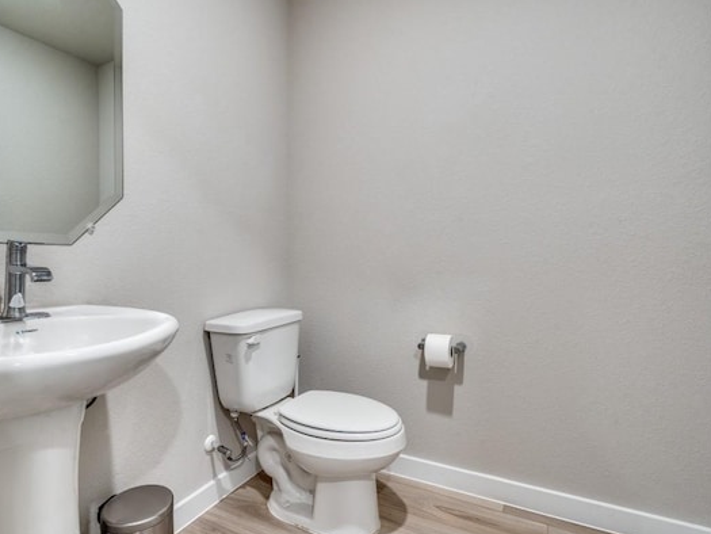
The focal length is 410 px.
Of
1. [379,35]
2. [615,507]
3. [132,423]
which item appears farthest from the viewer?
[379,35]

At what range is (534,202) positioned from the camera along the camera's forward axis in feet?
5.24

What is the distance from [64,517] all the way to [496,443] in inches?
56.9

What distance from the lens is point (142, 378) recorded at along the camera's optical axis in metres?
1.31

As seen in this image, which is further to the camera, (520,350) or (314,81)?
(314,81)

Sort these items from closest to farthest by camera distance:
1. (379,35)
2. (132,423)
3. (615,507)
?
(132,423) < (615,507) < (379,35)

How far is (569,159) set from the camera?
5.06ft

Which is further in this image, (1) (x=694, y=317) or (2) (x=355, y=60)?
(2) (x=355, y=60)

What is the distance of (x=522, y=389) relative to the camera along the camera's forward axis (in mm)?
1634

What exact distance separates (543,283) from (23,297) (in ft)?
5.32

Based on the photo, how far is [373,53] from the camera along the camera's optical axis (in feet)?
6.08

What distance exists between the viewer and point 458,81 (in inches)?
67.0

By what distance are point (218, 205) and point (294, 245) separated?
509mm

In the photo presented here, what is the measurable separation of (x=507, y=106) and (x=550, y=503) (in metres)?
1.51

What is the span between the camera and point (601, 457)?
1.53 m

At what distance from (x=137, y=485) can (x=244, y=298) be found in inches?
30.1

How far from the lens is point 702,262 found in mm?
1392

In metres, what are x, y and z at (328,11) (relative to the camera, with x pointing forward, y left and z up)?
(1.95, 0.13, 1.21)

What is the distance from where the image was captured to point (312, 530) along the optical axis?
4.80ft

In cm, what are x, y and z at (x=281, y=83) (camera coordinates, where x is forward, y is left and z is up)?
(200, 37, 90)

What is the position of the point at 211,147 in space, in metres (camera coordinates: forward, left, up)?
(1.58, 0.56, 0.47)

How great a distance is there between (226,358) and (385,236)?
840 mm
